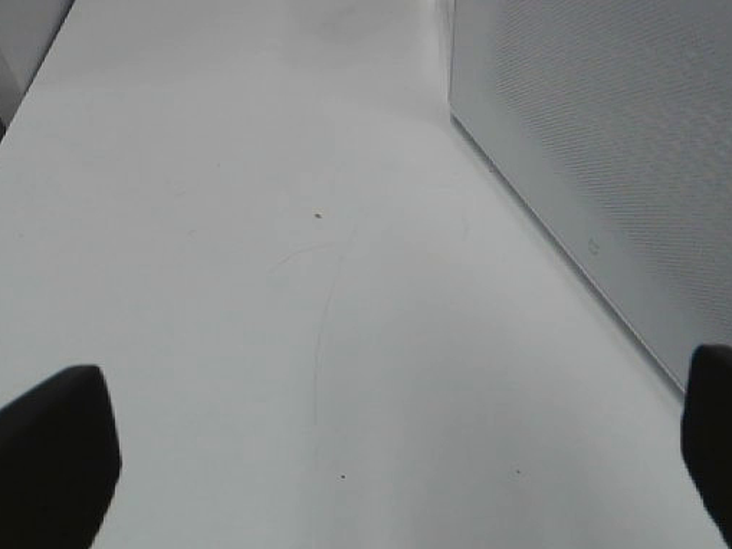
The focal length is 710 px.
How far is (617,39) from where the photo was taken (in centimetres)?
32.9

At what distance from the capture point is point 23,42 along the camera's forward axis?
1.938 ft

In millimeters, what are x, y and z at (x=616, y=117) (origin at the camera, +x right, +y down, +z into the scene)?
(126, -79, 350)

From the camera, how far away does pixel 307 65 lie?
59.1 cm

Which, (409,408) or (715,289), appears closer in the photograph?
(715,289)

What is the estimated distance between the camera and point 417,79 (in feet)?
1.869

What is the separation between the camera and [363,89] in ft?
1.857

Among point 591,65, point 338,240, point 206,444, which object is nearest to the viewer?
point 591,65

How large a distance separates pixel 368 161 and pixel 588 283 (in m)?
0.180

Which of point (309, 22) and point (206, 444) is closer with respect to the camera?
point (206, 444)

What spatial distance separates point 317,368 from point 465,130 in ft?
0.737

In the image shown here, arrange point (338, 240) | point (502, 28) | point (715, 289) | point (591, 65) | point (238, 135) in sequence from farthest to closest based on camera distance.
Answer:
point (238, 135) → point (338, 240) → point (502, 28) → point (591, 65) → point (715, 289)

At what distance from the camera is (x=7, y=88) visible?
585 millimetres

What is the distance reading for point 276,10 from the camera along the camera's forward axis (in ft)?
2.113

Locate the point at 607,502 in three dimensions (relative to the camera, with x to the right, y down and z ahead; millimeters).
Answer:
(120, 113, 353)

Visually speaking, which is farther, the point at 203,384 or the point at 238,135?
the point at 238,135

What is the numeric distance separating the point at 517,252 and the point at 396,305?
0.088 metres

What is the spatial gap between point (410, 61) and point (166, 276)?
0.274 metres

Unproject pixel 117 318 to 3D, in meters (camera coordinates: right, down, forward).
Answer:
(-0.150, 0.026, 0.442)

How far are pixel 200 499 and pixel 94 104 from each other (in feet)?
1.143

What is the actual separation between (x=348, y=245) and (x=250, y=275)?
6.6cm

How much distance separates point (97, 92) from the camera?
0.583 metres

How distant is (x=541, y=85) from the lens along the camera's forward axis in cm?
40.3
